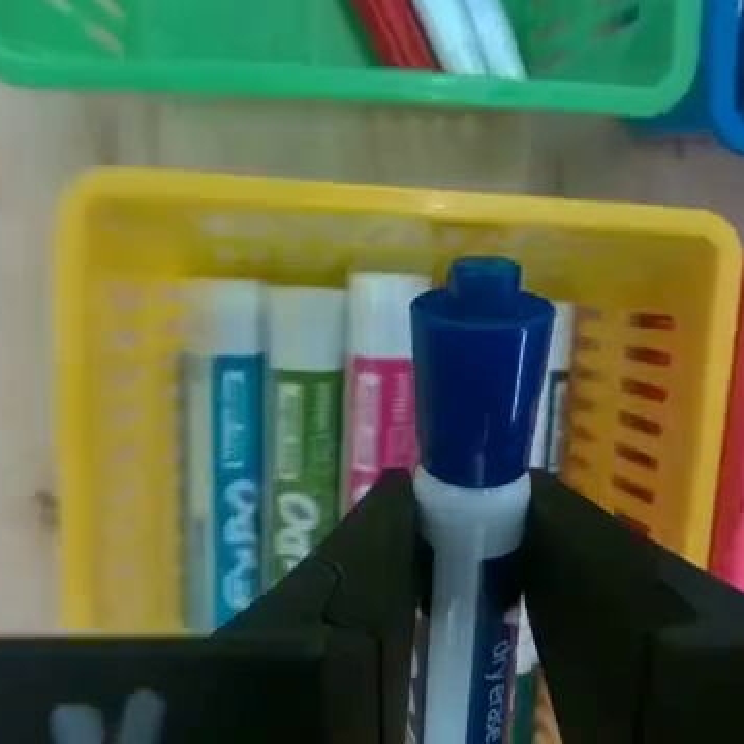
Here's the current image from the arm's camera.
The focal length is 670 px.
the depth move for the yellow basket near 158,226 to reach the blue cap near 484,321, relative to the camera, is closer
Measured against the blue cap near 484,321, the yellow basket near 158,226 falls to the left in the image.
